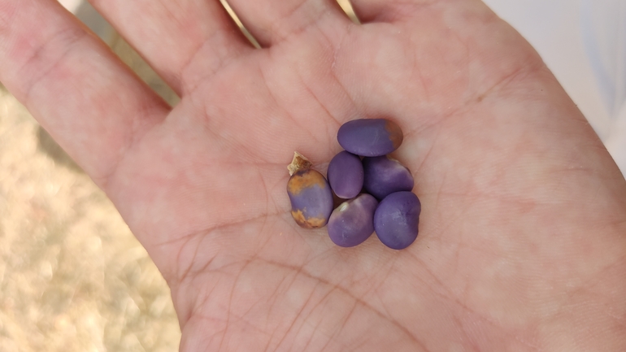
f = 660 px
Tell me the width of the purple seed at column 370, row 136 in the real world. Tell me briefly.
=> The purple seed at column 370, row 136: about 0.7 cm.
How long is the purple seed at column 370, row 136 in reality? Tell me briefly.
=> Roughly 1.3 cm.
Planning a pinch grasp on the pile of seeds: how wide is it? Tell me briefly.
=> About 2.5 cm across.
